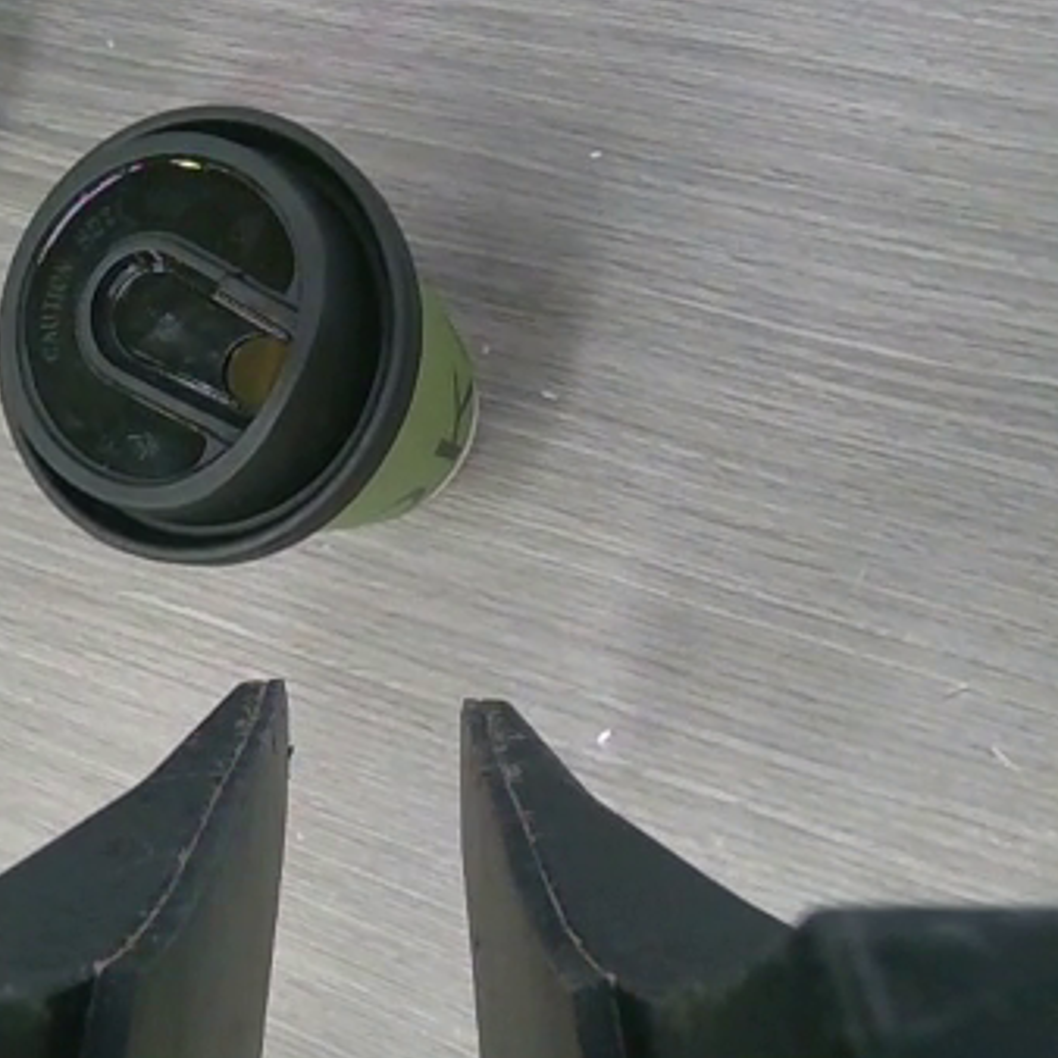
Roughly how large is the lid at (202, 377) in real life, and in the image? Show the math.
Real span ≈ 7.3 cm
Opposite edges: (182, 131), (215, 527)
Apparent span = √((215 − 182)² + (527 − 131)²) = 397 px
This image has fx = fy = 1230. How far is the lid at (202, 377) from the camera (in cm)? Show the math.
Distance = focal length × real span ÷ apparent span = 1230 × 7.3 ÷ 397 = 22.6 cm
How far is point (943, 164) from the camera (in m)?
0.29
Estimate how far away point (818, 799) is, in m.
0.30
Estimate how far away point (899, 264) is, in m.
0.30
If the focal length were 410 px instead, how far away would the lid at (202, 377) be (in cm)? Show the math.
Distance = focal length × real span ÷ apparent span = 410 × 7.3 ÷ 397 = 7.5 cm
